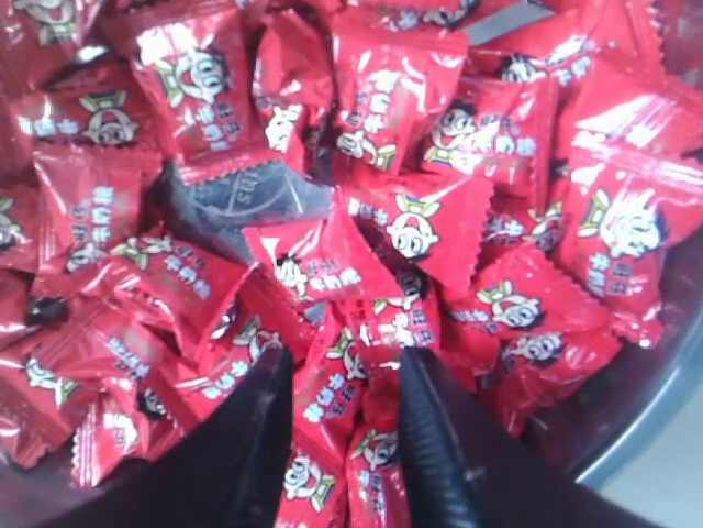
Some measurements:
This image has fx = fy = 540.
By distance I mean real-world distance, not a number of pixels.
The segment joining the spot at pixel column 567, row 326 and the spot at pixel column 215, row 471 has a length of 92 mm.
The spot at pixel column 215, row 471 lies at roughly 71 mm from the camera.
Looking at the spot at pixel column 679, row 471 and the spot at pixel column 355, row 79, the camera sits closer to the spot at pixel column 355, row 79.
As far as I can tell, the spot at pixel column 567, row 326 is 131 mm from the camera.
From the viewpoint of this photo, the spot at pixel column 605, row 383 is 130 mm away.
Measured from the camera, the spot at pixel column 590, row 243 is 120 mm away.
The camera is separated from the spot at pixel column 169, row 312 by 136 mm.
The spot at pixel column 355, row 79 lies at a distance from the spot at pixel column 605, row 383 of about 92 mm.
